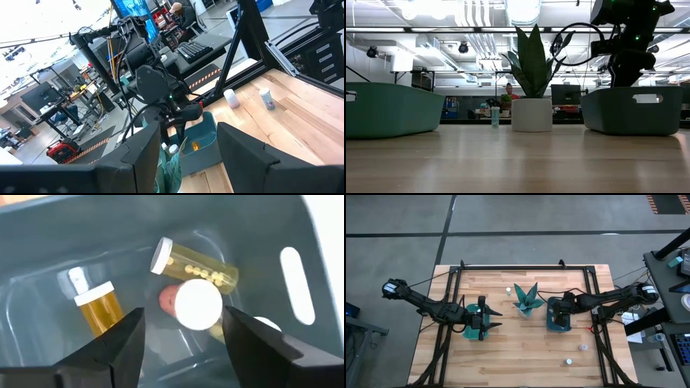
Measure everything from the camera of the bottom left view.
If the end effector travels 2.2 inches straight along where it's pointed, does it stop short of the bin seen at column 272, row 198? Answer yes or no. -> No
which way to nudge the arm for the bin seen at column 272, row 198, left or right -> right
